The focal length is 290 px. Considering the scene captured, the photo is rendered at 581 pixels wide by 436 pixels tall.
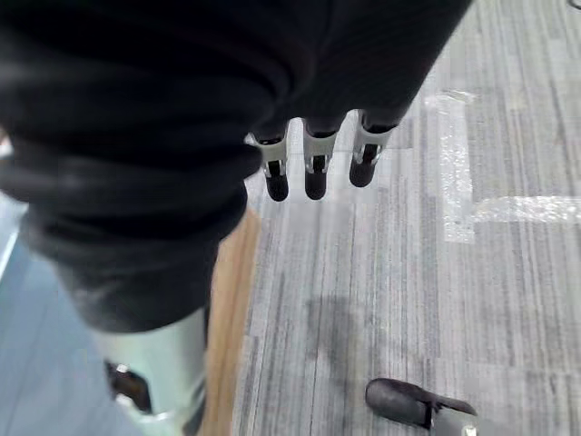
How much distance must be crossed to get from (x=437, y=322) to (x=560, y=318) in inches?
8.24

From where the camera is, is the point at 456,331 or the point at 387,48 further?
the point at 456,331

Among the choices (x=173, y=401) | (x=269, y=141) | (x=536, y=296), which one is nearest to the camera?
(x=173, y=401)

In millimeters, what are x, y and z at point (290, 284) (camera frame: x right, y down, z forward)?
(33, 120, 653)

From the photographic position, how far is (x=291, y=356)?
0.609m

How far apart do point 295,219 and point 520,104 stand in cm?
58.0

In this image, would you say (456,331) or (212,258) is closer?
(212,258)

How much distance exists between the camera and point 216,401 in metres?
0.594

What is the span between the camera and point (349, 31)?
67mm

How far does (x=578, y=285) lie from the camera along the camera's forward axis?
52.2cm

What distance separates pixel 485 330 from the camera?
1.777 ft

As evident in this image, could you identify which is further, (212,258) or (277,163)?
(277,163)

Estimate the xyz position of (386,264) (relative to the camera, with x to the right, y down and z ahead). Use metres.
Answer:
(0.237, 0.070, 0.619)

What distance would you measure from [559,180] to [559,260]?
0.170m

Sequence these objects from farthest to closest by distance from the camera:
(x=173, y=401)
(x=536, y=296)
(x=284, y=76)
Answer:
(x=536, y=296), (x=173, y=401), (x=284, y=76)

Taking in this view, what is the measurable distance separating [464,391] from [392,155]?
0.507 meters

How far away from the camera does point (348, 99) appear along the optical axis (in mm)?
91

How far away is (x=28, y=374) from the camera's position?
25.9 centimetres

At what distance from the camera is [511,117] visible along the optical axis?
2.134ft

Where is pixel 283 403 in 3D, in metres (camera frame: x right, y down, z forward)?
(0.015, 0.350, 0.588)

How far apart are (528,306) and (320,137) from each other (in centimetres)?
62.8

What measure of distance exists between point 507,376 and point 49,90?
71.2 cm

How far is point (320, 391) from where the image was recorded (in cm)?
58.0
